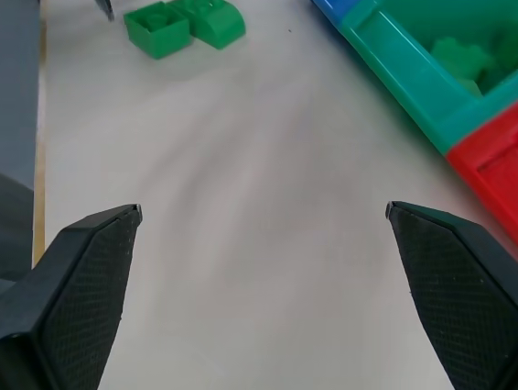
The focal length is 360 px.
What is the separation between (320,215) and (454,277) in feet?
0.360

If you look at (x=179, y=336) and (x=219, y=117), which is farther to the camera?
(x=219, y=117)

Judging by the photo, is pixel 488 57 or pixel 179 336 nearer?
pixel 179 336

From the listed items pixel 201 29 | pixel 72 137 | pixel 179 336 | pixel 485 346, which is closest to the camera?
pixel 485 346

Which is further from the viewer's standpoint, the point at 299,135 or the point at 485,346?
the point at 299,135

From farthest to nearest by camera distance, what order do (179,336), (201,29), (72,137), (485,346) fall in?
(201,29), (72,137), (179,336), (485,346)

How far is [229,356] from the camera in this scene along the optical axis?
0.142m

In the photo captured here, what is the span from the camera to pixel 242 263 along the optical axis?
0.165m

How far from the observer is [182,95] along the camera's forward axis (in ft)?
0.751

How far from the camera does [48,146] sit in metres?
0.194

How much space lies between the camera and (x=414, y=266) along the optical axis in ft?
0.298

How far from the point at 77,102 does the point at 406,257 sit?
20.6cm

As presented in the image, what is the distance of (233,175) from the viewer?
0.636 feet

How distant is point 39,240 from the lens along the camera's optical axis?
15.5cm

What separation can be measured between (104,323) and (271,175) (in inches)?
5.20

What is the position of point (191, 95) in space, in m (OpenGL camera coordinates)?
(-0.043, 0.064, -0.230)

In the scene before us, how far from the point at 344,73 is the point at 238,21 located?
0.283 ft

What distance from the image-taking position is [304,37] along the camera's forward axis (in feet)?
0.907

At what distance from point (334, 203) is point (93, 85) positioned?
6.59 inches

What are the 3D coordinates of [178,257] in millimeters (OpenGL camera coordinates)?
(-37, -28, -164)

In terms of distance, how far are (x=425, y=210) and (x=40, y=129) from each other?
19.5 cm

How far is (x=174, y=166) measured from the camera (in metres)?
0.195

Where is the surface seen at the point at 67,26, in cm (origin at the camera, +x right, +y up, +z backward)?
(-14.1, 12.5, -25.8)
